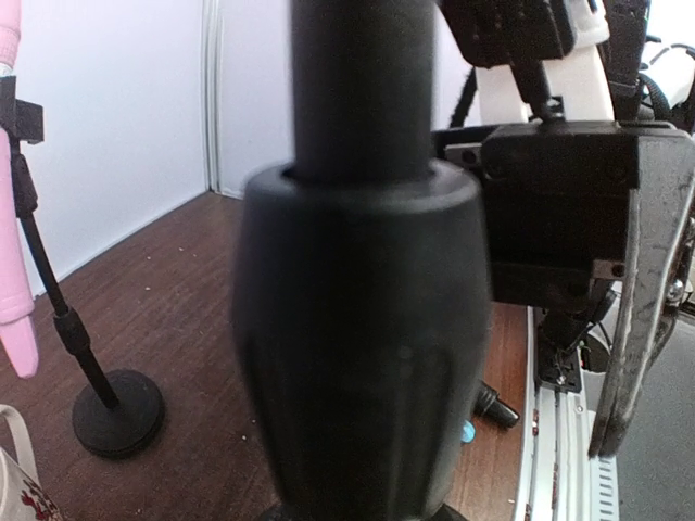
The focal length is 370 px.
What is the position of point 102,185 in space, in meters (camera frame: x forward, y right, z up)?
(0.538, -0.458, 0.155)

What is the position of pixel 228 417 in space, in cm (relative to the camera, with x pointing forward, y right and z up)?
(34.2, -13.2, -15.1)

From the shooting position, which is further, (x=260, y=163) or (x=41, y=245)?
(x=260, y=163)

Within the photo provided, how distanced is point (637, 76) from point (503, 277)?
0.401 feet

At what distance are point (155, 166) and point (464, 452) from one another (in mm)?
727

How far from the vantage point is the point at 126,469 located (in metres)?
0.27

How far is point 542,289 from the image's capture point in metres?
0.12

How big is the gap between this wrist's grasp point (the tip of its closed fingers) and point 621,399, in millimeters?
70

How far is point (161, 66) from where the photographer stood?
1.866 feet

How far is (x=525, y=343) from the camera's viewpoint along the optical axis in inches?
18.96

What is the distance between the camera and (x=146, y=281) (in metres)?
0.50

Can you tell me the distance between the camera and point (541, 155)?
96 millimetres

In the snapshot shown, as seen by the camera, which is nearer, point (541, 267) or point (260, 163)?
point (541, 267)

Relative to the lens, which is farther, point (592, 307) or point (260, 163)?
point (260, 163)

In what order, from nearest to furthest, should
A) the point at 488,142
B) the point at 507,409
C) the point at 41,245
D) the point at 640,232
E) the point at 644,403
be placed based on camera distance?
the point at 640,232 < the point at 488,142 < the point at 41,245 < the point at 507,409 < the point at 644,403

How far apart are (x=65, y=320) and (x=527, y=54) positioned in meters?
0.33

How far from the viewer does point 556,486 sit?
0.986 ft

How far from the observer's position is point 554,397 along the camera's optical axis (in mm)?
400

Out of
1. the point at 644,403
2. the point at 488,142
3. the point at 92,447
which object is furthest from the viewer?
the point at 644,403

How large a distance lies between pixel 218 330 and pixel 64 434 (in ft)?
0.77

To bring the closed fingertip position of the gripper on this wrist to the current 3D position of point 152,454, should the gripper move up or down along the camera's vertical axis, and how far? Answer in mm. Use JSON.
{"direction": "down", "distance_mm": 126}

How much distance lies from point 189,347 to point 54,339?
0.21 metres

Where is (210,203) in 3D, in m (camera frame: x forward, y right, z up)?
(0.732, -0.314, 0.145)

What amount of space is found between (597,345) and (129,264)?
77.1 cm

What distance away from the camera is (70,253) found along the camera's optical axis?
0.50 m

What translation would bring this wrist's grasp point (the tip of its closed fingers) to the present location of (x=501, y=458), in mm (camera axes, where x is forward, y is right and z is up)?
(236, 151, -144)

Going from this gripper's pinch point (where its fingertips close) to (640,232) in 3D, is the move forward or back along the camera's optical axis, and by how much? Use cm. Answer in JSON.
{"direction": "back", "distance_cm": 3.3}
